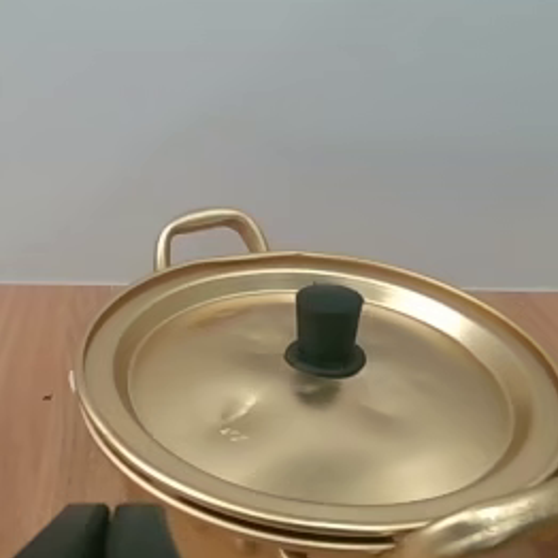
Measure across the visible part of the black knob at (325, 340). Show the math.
True size ≈ 3.1 cm
Edges: (325, 284), (325, 375)
Apparent size = 375 - 284 = 91 px
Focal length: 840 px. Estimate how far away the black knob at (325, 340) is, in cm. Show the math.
Depth = focal length × true size / apparent size = 840 × 3.1 / 91 = 28.6 cm
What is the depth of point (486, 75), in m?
0.444
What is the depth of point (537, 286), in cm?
51.3
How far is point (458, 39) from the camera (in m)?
0.433
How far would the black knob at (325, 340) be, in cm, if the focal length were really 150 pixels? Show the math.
Depth = focal length × true size / apparent size = 150 × 3.1 / 91 = 5.1 cm
